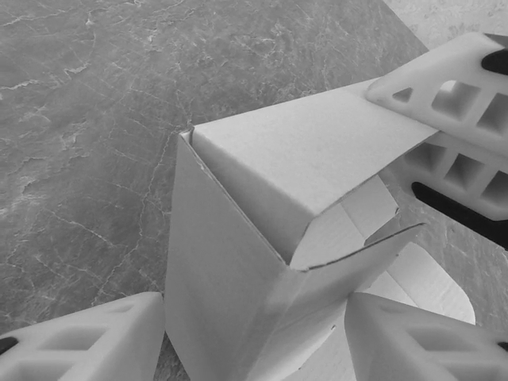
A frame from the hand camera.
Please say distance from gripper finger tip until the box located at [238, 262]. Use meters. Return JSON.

{"estimate_m": 0.031}

